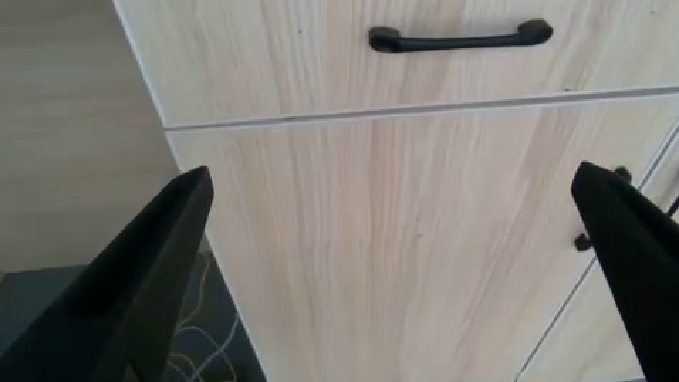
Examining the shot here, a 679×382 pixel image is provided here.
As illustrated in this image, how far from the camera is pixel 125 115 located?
942 millimetres

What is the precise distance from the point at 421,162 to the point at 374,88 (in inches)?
4.26

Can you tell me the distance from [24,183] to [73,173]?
108mm

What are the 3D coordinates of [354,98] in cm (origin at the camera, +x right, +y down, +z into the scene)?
(1.3, -7.5, 37.9)

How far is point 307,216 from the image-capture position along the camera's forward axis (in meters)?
0.490

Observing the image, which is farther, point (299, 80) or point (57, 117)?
point (57, 117)

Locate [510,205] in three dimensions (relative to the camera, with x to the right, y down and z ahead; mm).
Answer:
(199, 16, 530)

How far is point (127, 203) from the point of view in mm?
1136

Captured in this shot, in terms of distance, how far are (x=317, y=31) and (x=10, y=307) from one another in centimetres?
121.0

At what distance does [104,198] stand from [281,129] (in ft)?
2.891

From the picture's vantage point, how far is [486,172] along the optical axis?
1.565ft

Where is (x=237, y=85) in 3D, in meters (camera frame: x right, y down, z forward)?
(-0.075, -0.078, 0.352)

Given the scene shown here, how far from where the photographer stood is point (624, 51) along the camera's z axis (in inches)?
15.26

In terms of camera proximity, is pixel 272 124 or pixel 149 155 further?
pixel 149 155

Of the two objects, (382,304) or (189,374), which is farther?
(189,374)

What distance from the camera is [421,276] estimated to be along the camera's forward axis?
0.632 metres

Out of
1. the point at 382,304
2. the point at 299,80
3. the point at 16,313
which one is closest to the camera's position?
the point at 299,80

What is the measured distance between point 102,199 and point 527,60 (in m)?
1.032

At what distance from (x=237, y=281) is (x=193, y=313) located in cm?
62.0

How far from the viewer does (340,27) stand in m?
0.328

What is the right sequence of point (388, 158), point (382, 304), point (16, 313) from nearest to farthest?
point (388, 158) → point (382, 304) → point (16, 313)

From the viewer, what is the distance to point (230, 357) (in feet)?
3.477

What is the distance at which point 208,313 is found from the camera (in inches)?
43.94
